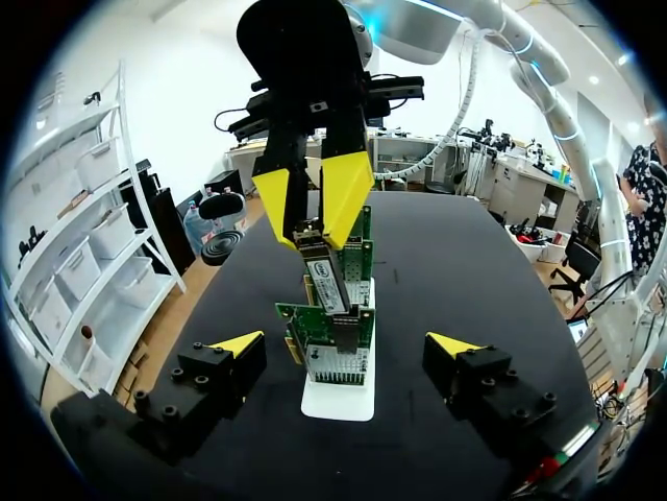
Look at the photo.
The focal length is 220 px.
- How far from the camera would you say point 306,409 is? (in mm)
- Roughly 198 mm
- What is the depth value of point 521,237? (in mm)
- Roughly 1425 mm
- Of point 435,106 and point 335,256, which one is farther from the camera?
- Point 435,106
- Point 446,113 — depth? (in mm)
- Roughly 2234 mm
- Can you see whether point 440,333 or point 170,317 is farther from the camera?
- Point 170,317
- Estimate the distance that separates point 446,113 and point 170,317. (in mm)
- Roughly 3652 mm
